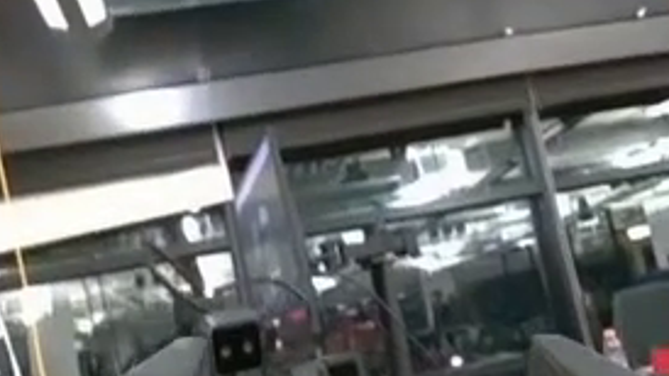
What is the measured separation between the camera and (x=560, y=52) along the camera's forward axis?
12.148ft

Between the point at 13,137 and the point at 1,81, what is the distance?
263 millimetres

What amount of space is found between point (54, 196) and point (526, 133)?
2.197 metres

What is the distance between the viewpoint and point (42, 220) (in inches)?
131.26

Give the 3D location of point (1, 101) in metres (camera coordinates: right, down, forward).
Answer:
(-1.419, -0.366, 3.320)

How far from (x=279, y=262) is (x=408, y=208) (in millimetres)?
2453

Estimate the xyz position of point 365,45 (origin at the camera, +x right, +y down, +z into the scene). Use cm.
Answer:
(13.3, -63.2, 357.0)

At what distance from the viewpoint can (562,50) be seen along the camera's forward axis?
3.706 metres

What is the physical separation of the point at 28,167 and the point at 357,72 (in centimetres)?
148.8

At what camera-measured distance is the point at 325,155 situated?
3.777 m

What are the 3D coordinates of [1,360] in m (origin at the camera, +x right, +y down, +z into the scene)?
(-1.453, 0.751, 3.338)

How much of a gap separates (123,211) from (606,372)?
134.86 inches

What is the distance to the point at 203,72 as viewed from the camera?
345.2cm

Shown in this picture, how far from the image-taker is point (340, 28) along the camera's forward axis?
3572mm

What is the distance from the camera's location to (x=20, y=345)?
11.041 ft

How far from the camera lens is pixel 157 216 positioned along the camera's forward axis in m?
3.398

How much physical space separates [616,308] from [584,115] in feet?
3.238

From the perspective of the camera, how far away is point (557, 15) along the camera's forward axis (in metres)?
3.732
